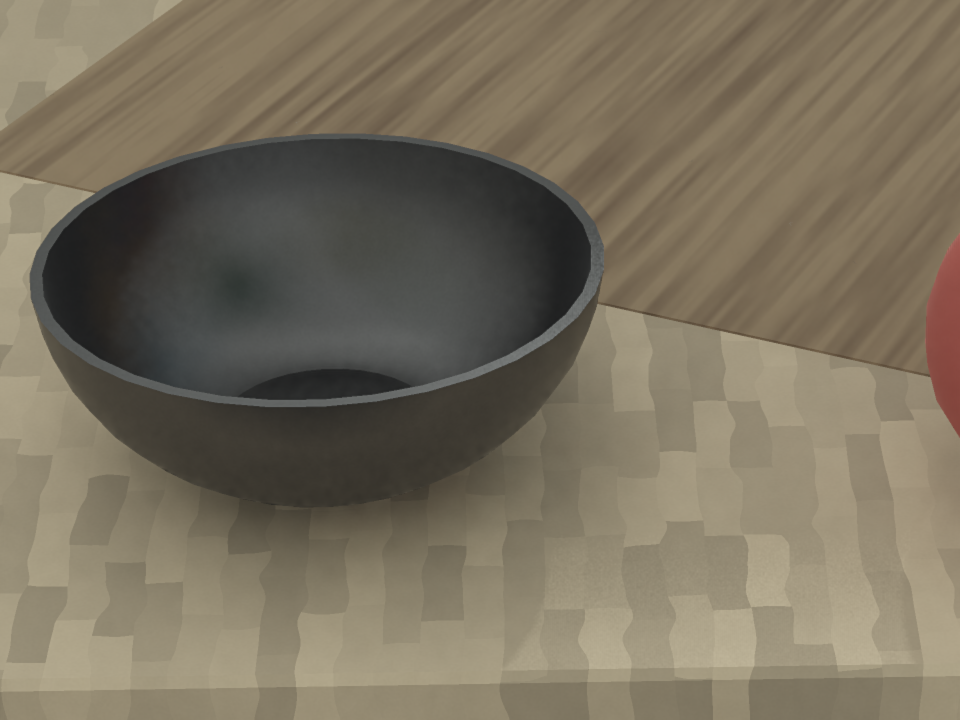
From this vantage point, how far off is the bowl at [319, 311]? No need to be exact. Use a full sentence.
The estimated depth of the bowl at [319, 311] from the camera is 84 cm.
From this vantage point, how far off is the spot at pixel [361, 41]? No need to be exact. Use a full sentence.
The estimated depth of the spot at pixel [361, 41] from the camera is 101 cm.
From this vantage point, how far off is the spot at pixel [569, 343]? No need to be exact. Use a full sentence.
The estimated depth of the spot at pixel [569, 343] from the camera is 76 cm.
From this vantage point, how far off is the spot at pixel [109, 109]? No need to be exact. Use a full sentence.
The estimated depth of the spot at pixel [109, 109] from the camera is 97 cm.
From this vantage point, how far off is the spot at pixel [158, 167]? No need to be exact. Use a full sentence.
The estimated depth of the spot at pixel [158, 167] from the camera is 83 cm.
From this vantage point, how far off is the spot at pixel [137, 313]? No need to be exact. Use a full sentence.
The estimated depth of the spot at pixel [137, 313] from the camera is 82 cm.
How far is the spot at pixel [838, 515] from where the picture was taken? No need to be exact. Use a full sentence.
Seen from the camera, the spot at pixel [838, 515] lies at a depth of 78 cm.
